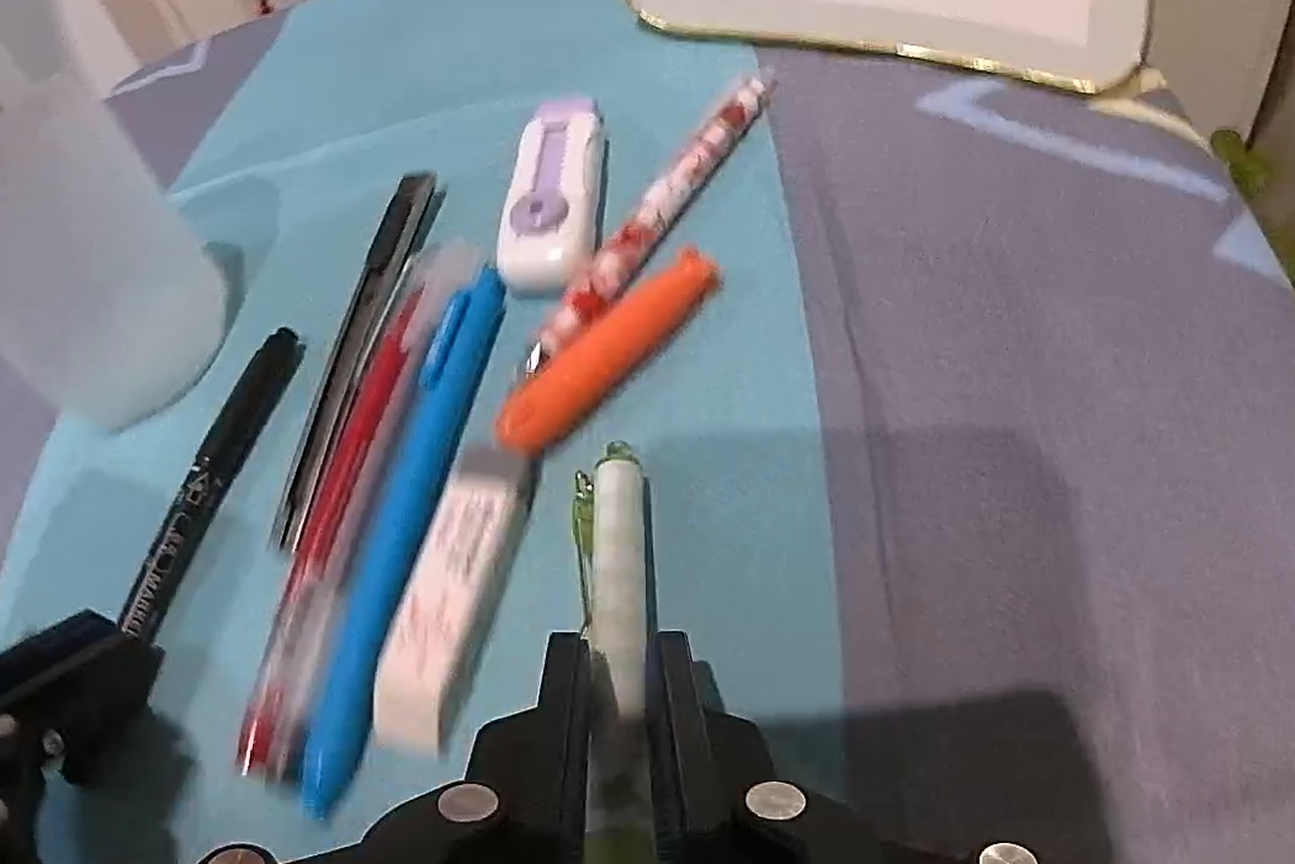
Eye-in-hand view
Tell me the actual length of the printed sleeve seen at <456, 593>. From one end to the other, the printed sleeve seen at <456, 593> is roughly 2.6 inches.
Which is nearest the camera out of the blue retractable pen seen at <403, 526> and the slim black pen seen at <360, 344>? Between the slim black pen seen at <360, 344> and the blue retractable pen seen at <403, 526>, the nearer to the camera turns out to be the blue retractable pen.
For the printed sleeve seen at <456, 593> and the white-and-lilac correction tape seen at <552, 195>, which is farther from the camera? Of the printed sleeve seen at <456, 593> and the white-and-lilac correction tape seen at <552, 195>, the more distant from the viewpoint is the white-and-lilac correction tape.
The red-and-white patterned pen seen at <683, 183> or the slim green-and-white pen seen at <621, 566>, which one's closer? The nearer to the camera, of the slim green-and-white pen seen at <621, 566> and the red-and-white patterned pen seen at <683, 183>, is the slim green-and-white pen.
What depth does the camera see the orange highlighter seen at <609, 344> at? The distance from the camera to the orange highlighter seen at <609, 344> is 6.7 inches.
